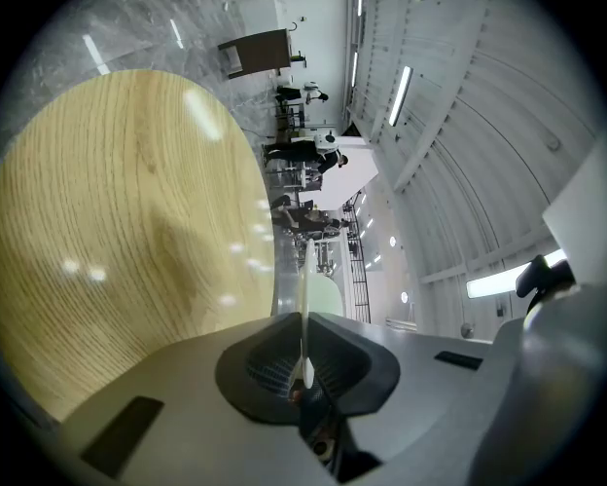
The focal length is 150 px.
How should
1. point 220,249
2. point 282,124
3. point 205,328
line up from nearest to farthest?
point 205,328, point 220,249, point 282,124

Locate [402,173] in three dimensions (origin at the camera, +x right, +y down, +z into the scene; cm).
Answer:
(186.7, -130.6, 231.6)

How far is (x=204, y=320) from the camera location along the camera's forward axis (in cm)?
17.0

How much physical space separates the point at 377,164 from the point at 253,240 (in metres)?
3.918

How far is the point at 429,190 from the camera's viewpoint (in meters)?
1.893

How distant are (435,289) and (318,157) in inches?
117.60

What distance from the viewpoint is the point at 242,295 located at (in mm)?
291

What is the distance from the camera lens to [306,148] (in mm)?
2330

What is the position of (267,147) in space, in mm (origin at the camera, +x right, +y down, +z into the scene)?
(-698, -1835, 2478)

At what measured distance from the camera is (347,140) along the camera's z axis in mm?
3688

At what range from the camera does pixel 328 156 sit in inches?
92.67

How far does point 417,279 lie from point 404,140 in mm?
2673

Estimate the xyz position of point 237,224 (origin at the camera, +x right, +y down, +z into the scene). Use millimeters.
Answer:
(-137, -39, 290)

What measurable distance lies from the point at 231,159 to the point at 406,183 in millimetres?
3285

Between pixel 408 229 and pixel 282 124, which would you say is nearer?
pixel 408 229

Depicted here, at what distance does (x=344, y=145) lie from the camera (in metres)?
3.376

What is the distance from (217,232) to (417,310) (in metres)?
2.855

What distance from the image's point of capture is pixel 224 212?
24.1cm

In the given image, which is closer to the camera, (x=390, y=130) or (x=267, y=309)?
(x=267, y=309)

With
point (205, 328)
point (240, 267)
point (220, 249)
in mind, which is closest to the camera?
point (205, 328)

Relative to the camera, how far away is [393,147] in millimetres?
2677

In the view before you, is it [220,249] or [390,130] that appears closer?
[220,249]

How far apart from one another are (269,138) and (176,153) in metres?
3.644
